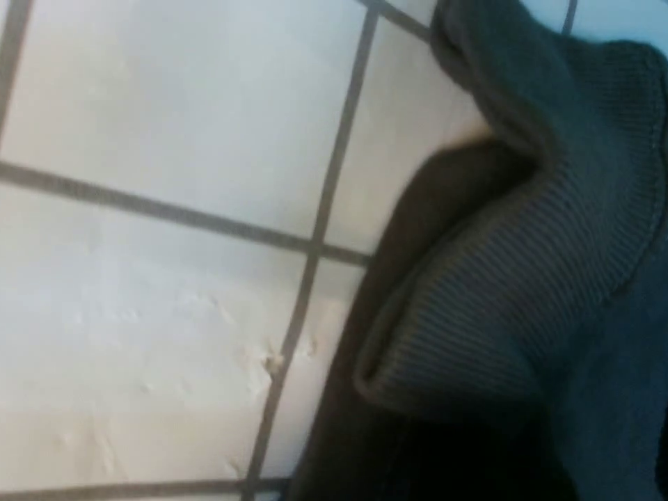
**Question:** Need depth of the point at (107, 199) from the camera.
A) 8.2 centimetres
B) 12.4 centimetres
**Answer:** A

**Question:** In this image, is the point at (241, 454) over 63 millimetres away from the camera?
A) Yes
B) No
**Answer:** A

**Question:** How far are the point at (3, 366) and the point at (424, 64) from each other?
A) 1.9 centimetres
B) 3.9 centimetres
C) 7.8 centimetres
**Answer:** C

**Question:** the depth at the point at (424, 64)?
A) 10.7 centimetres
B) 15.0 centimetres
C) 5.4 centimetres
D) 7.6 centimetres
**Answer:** A

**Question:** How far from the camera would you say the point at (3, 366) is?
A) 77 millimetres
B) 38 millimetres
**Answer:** A

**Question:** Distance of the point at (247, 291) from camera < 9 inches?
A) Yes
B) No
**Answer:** A

